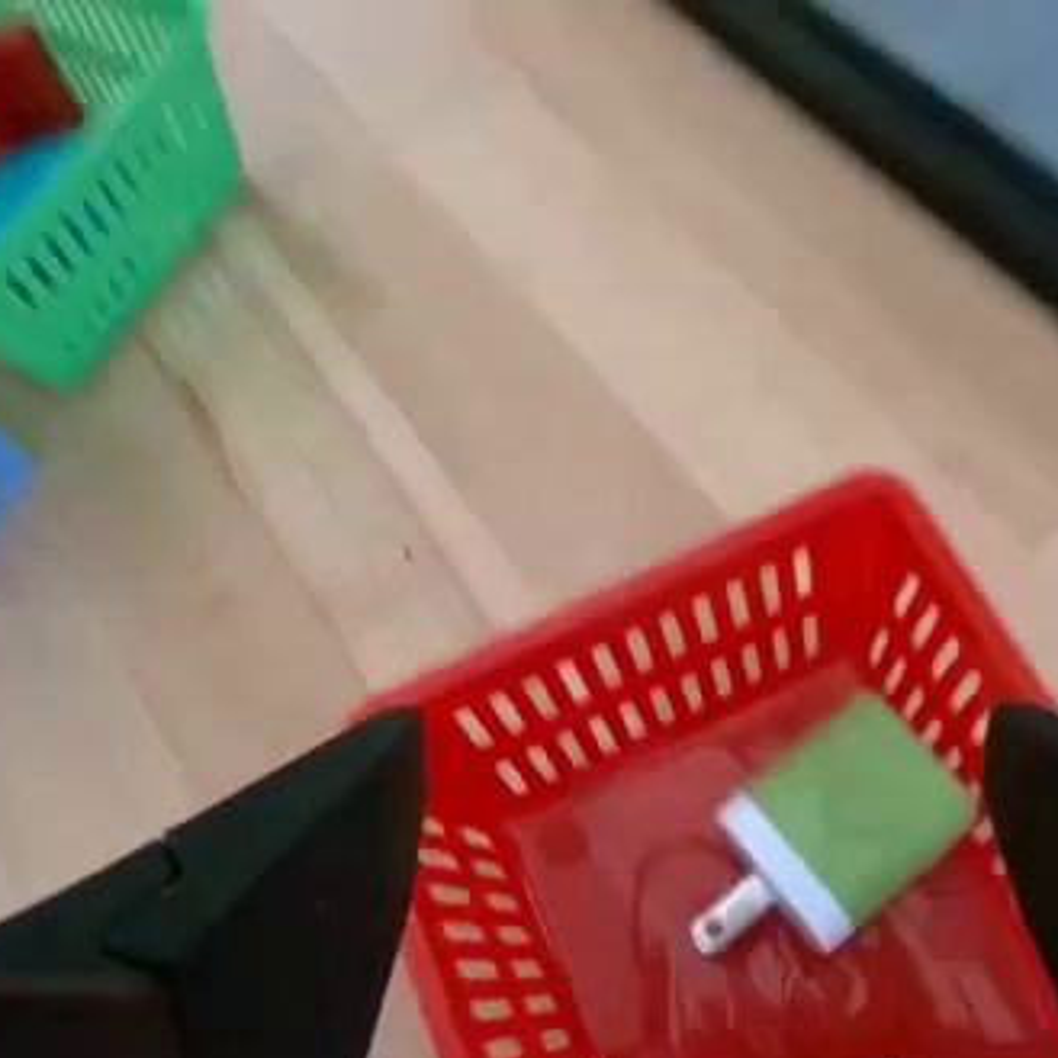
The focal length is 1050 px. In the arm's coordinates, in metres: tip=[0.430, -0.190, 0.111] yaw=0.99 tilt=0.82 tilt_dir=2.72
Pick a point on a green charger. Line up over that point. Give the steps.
Green charger: pixel (850, 821)
Where the gripper would land: (761, 900)
Offset right in the picture ≈ 0.017 m
Offset up in the picture ≈ 0.012 m
Picture right, in the arm's axes = (cos(yaw), sin(yaw)) = (cos(0.99), sin(0.99)) = (0.549, 0.836)
Picture up, in the arm's axes = (-sin(yaw), cos(yaw)) = (-0.836, 0.549)
Move = offset right · picture right + offset up · picture up = 0.017 · (0.549, 0.836) + 0.012 · (-0.836, 0.549) = (-0.001, 0.021) m
Target = tip + move = (0.430, -0.190) + (-0.001, 0.021) = (0.429, -0.169) m
Length of the move = √((-0.001)² + 0.021²) = 0.021 m
Lined up already (within 0.02 m)? 0.021 ≥ 0.02, so no
